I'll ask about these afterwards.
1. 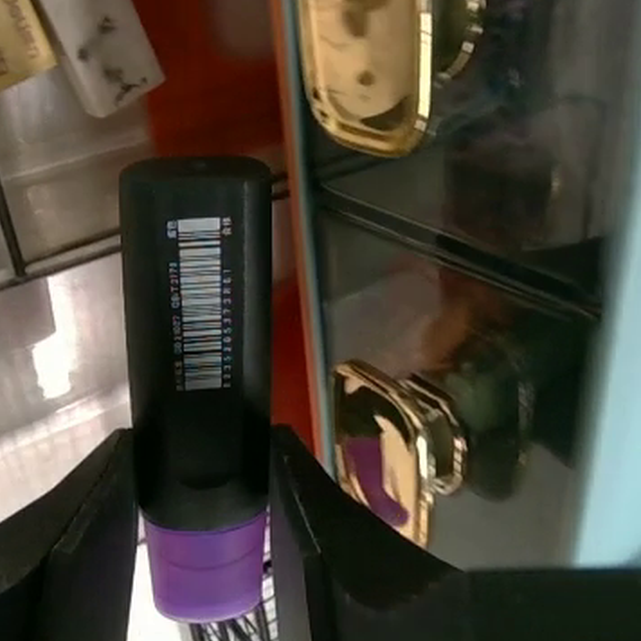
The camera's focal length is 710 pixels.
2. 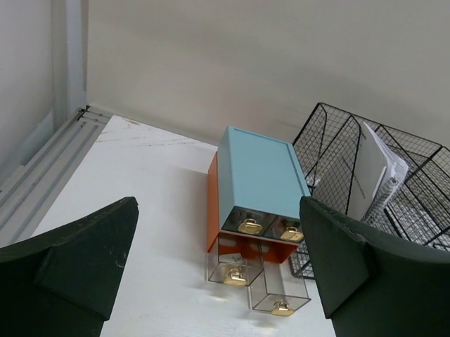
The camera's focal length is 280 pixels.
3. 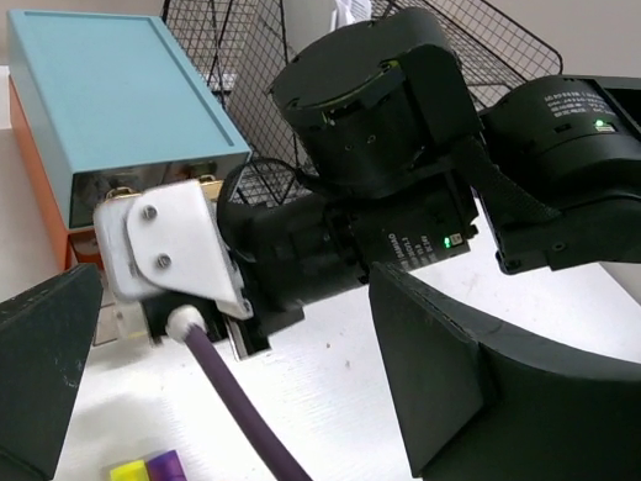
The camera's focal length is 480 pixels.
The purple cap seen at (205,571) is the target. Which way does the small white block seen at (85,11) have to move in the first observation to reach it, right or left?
Right
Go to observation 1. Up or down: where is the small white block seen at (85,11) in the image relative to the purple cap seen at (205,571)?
Up
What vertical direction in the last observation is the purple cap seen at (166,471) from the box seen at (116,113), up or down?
Down
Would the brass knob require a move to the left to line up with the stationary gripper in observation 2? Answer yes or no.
Yes
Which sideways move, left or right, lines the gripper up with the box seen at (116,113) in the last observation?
Left
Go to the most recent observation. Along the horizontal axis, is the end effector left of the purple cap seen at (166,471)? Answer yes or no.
No
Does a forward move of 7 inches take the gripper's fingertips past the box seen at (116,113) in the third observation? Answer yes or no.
No
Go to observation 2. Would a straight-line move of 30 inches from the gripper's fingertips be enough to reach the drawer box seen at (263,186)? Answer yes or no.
Yes
